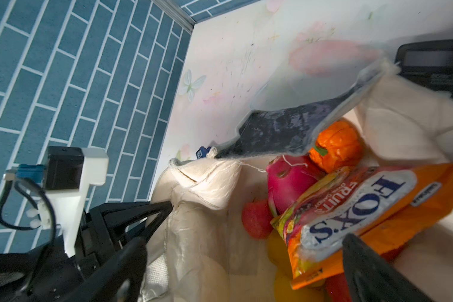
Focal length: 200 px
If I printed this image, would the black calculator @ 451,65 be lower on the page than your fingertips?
No
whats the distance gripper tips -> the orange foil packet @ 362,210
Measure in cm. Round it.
About 9 cm
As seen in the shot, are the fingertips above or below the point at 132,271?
Above
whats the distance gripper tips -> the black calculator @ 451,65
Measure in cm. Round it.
About 35 cm
